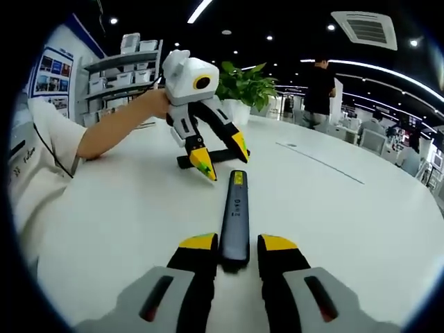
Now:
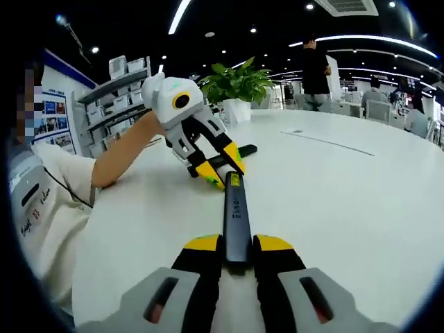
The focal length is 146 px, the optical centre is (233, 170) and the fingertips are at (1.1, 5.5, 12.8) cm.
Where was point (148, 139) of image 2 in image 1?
[143, 119]
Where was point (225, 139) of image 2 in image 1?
[232, 128]
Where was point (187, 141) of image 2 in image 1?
[190, 123]
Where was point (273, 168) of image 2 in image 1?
[265, 175]
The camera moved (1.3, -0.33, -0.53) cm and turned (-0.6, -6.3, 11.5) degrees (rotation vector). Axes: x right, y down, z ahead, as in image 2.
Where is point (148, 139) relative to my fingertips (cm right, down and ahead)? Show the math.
In image 1: (143, 119)
Lens distortion: too large to triangulate
Depth by eye: about 26.9 cm
Right of the camera: about -18.3 cm
Down from the camera: about -6.5 cm
Offset = (right, down, depth) - fingertips = (-18.3, -6.5, 26.9) - (1.1, 5.5, 12.8) = (-19.4, -12.0, 14.1) cm
Between the fingers? no
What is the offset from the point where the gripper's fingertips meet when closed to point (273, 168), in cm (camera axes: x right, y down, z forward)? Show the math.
In image 1: (265, 175)
Lens distortion: small
Without the rotation = (265, 175) rotated by (0.6, 6.3, -11.5) degrees = (282, 165)
Shift in x = 282 - 273 = 9 px, too small to triangulate
Depth by eye: about 24.0 cm
Right of the camera = (x - centre x) * depth / focal length = (273 - 233) * 24.0 / 146 = 6.6 cm
Down from the camera = (y - centre y) * depth / focal length = (168 - 170) * 24.0 / 146 = -0.3 cm
Offset = (right, down, depth) - fingertips = (6.6, -0.3, 24.0) - (1.1, 5.5, 12.8) = (5.5, -5.8, 11.2) cm
Between the fingers? no
